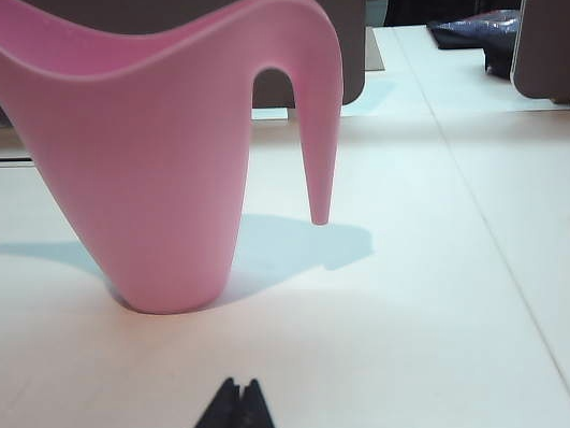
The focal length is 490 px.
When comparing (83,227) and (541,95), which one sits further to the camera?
(541,95)

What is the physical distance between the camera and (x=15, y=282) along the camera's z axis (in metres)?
0.419

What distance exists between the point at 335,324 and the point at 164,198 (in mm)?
147

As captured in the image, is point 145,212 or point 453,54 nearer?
point 145,212

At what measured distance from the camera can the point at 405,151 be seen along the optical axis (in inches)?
23.78

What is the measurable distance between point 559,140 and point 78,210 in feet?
1.823

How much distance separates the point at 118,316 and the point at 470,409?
9.85 inches

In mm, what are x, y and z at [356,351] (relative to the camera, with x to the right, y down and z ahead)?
(47, 90, 323)

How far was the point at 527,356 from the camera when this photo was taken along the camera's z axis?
1.013 feet

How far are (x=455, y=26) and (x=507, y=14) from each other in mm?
115

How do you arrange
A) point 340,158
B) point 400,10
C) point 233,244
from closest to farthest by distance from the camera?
point 233,244, point 340,158, point 400,10

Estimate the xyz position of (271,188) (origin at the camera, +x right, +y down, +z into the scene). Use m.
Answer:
(-0.015, -0.028, 0.540)

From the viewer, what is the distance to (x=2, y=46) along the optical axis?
0.289 m

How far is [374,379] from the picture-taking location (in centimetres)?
30.1

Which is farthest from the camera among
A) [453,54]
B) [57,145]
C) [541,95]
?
[453,54]

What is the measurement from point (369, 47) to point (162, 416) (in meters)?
1.002

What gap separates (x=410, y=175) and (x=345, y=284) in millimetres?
208

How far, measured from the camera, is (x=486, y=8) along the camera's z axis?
8.666ft

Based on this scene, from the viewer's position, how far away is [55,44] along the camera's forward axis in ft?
1.068

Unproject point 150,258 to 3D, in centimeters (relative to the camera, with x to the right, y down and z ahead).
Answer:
(-9.1, 3.0, 33.1)

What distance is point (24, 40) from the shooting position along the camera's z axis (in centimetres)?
30.6

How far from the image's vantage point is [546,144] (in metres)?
0.591

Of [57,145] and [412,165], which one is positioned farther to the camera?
[412,165]
